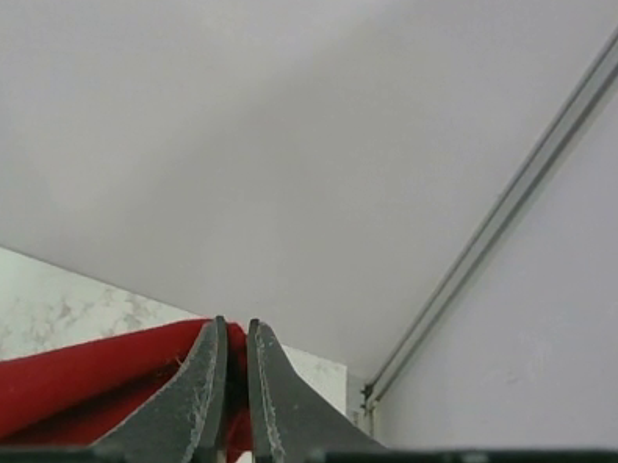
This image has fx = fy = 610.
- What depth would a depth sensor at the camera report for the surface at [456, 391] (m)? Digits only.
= 0.79
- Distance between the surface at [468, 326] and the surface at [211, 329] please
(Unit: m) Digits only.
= 0.74
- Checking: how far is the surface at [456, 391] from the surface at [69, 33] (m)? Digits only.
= 0.66
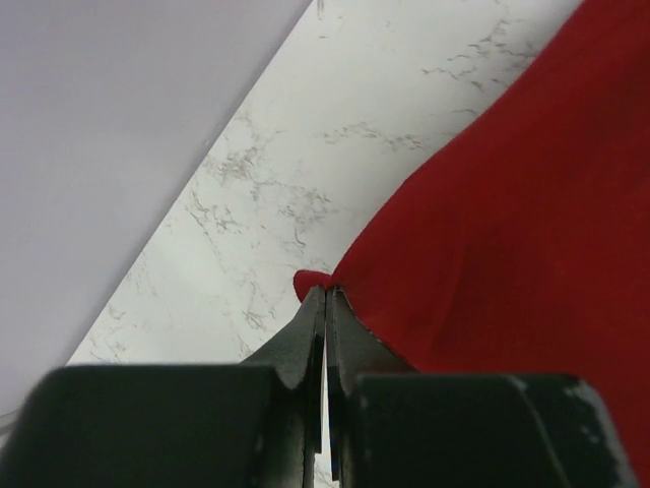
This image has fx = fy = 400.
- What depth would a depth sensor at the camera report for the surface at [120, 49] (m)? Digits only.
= 0.21
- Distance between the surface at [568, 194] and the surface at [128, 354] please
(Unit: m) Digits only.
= 0.37
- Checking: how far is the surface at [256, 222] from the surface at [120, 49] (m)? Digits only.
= 0.14
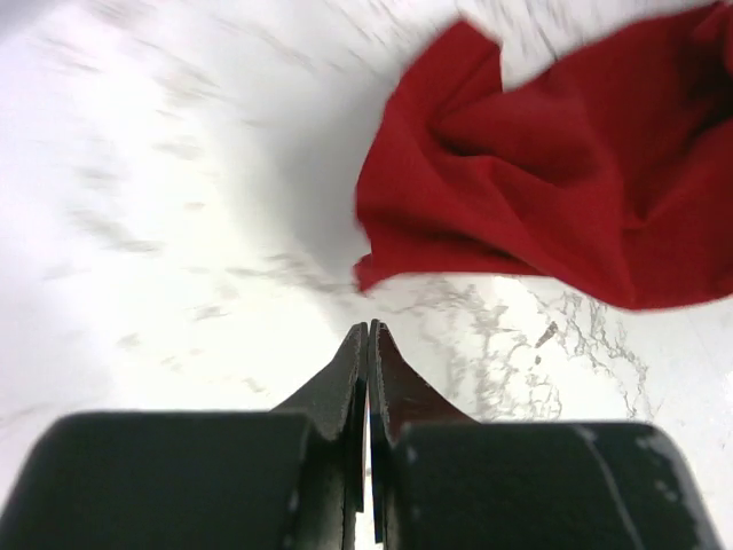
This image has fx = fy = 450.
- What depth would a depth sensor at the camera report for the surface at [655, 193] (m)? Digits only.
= 0.34
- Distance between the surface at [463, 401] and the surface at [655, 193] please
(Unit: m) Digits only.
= 0.22
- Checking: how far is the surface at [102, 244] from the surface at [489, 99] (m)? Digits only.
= 0.30
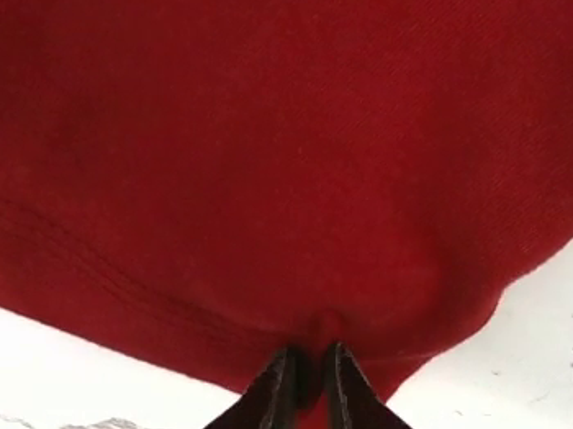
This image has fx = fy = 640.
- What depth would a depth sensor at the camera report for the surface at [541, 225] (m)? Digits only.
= 0.11
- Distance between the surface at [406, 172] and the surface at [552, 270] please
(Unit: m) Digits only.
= 0.04
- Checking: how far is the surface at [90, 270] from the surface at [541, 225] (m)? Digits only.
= 0.09
